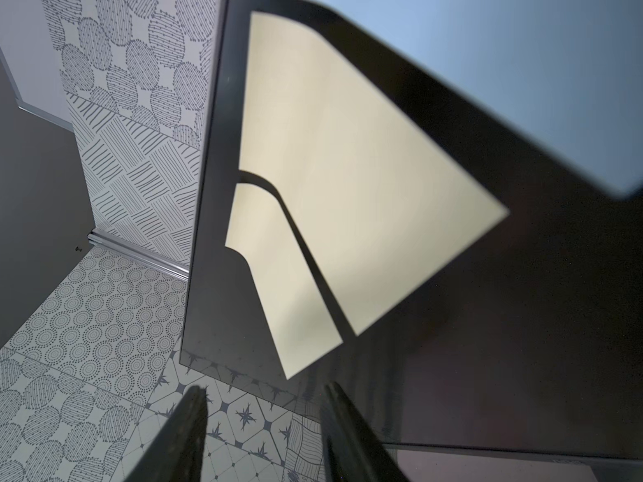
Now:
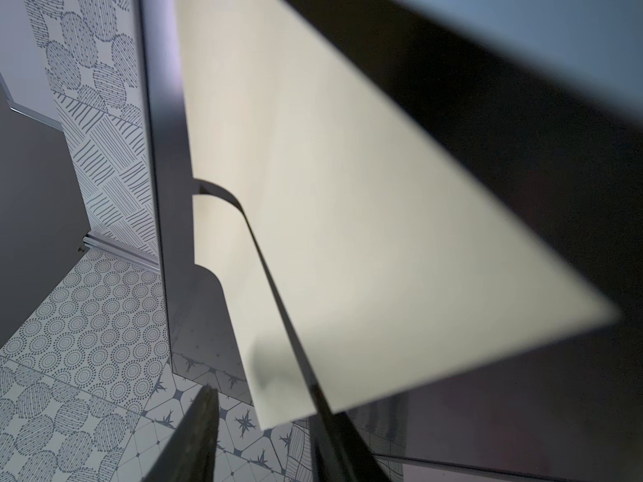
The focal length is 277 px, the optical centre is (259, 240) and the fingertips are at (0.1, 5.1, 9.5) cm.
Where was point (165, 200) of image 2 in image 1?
[210, 186]
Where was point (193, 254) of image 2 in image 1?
[225, 237]
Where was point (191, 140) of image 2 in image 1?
[243, 138]
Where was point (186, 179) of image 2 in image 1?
[232, 170]
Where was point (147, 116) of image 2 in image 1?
[210, 116]
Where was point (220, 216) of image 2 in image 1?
[256, 202]
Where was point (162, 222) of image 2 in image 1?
[203, 206]
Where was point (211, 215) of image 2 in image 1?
[248, 201]
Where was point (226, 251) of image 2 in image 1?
[257, 235]
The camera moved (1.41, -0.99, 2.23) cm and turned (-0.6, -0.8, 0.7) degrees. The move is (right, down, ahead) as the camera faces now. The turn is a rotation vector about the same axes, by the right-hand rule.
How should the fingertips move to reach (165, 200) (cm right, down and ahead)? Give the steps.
Same point in image 1: (210, 186)
Lens distortion: small
Corrected for the turn = (210, 186) rotated by (0.6, 0.8, -0.7) degrees = (213, 184)
Parallax in x = 213 - 165 = 48 px
Pixels from centre = 213 - 259 = -46 px
Depth = (focal length * move right - pixels from centre * move ahead) / parallax = (277 * 1.41 - (-46) * 2.23) / 48 = (390.57 - (-102.58)) / 48 = 493.15 / 48 = 10.3 cm
Right of the camera = (x - centre x) * depth / focal length = (165 - 259) * 10.3 / 277 = -3.5 cm
Down from the camera = (y - centre y) * depth / focal length = (200 - 240) * 10.3 / 277 = -1.5 cm
From the fingertips = (right, down, depth) - fingertips = (-3.5, -1.5, 10.3) - (0.1, 5.1, 9.5) = (-3.6, -6.6, 0.8) cm
Between the fingers? no
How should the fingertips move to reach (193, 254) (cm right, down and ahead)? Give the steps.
Same point in image 1: (225, 237)
Lens distortion: small
Corrected for the turn = (225, 237) rotated by (0.6, 0.8, -0.7) degrees = (229, 234)
Parallax in x = 229 - 193 = 36 px
Pixels from centre = 229 - 259 = -30 px
Depth = (focal length * move right - pixels from centre * move ahead) / parallax = (277 * 1.41 - (-30) * 2.23) / 36 = (390.57 - (-66.9)) / 36 = 457.47 / 36 = 12.7 cm
Right of the camera = (x - centre x) * depth / focal length = (193 - 259) * 12.7 / 277 = -3.0 cm
Down from the camera = (y - centre y) * depth / focal length = (254 - 240) * 12.7 / 277 = 0.6 cm
From the fingertips = (right, down, depth) - fingertips = (-3.0, 0.6, 12.7) - (0.1, 5.1, 9.5) = (-3.1, -4.5, 3.2) cm
Between the fingers? no
